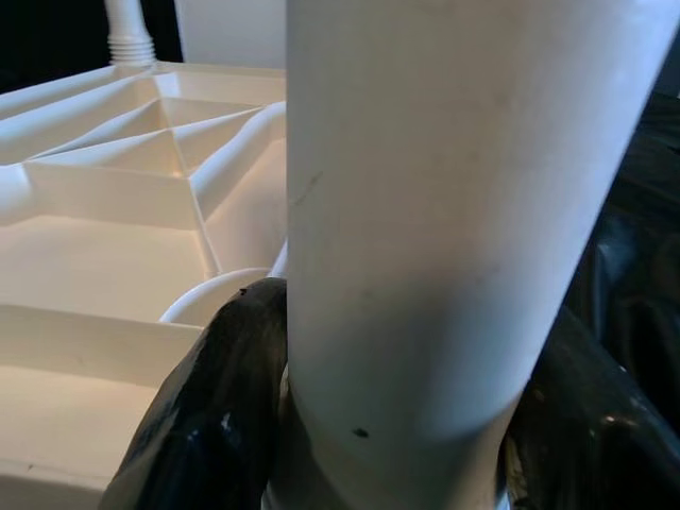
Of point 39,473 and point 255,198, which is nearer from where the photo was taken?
point 39,473

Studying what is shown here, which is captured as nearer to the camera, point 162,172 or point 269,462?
point 269,462

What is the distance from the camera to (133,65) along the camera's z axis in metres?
0.483

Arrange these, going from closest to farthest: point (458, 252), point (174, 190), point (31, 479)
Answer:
1. point (458, 252)
2. point (31, 479)
3. point (174, 190)

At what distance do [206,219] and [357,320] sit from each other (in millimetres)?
198

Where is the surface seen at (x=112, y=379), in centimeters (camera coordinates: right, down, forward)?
(-7.5, 4.3, 14.1)

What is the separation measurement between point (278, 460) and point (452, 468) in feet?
0.093

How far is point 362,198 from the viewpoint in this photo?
0.050 metres

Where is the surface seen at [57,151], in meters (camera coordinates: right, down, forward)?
(-0.166, -0.058, 0.252)

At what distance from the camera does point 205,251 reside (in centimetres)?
21.4

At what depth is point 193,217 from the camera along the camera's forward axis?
23.4cm

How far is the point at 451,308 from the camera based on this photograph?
51mm

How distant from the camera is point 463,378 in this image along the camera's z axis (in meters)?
0.055

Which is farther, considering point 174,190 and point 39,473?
point 174,190

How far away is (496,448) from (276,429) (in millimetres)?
34

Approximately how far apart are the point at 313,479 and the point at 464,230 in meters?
0.047

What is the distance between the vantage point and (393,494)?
0.210 feet

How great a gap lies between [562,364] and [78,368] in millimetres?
146

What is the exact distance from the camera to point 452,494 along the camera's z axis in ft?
0.213

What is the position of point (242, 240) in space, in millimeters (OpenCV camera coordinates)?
(-49, -5, 219)

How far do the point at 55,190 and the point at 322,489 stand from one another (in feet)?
0.800

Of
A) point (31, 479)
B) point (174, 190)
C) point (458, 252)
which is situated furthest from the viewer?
point (174, 190)

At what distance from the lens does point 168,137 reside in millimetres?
289
